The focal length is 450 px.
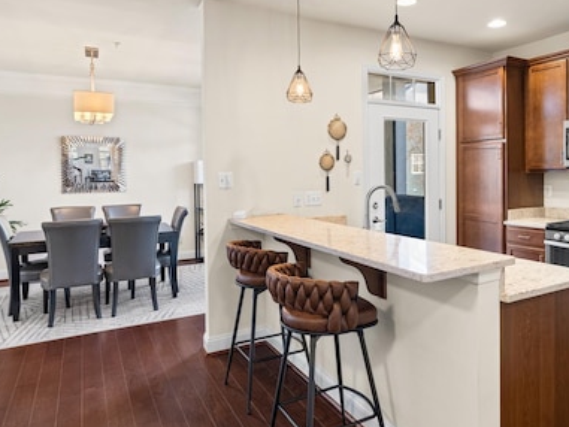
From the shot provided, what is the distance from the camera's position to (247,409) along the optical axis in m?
2.67

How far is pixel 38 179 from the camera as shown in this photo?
649 centimetres

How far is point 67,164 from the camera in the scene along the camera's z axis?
6578 millimetres

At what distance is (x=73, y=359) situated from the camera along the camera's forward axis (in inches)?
144

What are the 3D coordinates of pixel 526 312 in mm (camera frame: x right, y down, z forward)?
(955, 392, 1692)

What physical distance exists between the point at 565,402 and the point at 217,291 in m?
2.49

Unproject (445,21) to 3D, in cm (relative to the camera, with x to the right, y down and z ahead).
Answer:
(140, -167, 365)

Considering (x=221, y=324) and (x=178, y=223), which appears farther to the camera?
(x=178, y=223)

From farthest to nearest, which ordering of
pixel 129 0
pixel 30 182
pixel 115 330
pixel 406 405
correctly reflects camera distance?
pixel 30 182 → pixel 115 330 → pixel 129 0 → pixel 406 405

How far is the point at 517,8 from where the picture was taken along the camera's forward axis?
10.8 feet

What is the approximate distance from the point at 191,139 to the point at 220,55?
3891 millimetres

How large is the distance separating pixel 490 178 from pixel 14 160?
586 centimetres

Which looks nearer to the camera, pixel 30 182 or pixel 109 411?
pixel 109 411

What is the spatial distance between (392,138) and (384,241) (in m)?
2.11

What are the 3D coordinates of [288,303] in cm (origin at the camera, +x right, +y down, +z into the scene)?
(3, 38, 197)

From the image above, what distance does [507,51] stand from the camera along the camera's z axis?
4441 millimetres

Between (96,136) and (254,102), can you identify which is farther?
(96,136)

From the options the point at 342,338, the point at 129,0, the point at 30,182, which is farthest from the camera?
the point at 30,182

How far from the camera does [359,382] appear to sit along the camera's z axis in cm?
246

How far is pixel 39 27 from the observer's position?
13.7 ft

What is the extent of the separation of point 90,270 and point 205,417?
7.78ft

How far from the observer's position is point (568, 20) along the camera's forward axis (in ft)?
11.5

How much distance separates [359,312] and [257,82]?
7.33 feet
